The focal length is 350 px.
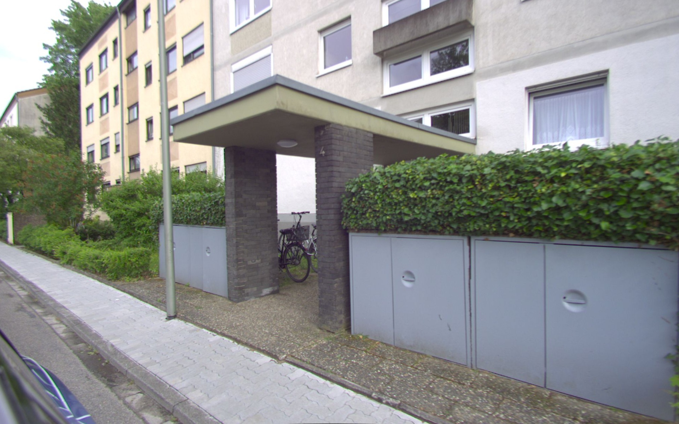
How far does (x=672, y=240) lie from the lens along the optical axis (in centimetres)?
209

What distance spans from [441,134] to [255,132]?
3095 millimetres

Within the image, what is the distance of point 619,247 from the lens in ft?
7.83

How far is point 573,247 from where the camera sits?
2446 mm

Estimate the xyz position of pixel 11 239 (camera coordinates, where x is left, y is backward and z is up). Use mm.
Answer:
(15230, -16634, -1311)

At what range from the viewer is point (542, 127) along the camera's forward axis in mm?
6508

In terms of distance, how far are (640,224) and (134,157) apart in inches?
859

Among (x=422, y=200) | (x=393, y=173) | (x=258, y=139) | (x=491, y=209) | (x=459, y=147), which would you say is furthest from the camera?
(x=459, y=147)

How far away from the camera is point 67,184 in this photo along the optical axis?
507 inches

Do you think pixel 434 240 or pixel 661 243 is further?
pixel 434 240

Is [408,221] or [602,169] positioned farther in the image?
[408,221]

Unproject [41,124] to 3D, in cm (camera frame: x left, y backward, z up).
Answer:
(2424, -2923, 696)

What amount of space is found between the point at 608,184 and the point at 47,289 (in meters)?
8.90

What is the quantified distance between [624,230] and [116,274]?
8026 mm

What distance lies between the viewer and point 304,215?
787 cm

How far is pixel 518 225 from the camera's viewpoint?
265 centimetres

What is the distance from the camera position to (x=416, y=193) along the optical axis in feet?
10.6

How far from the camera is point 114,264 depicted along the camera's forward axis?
272 inches

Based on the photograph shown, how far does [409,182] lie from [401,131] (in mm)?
1705

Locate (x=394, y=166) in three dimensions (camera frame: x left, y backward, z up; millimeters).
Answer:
(-613, -3581, 433)

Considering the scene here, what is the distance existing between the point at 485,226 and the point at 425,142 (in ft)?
9.17

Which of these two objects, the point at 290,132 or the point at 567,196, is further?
the point at 290,132

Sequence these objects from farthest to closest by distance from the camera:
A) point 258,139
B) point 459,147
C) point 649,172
point 459,147, point 258,139, point 649,172
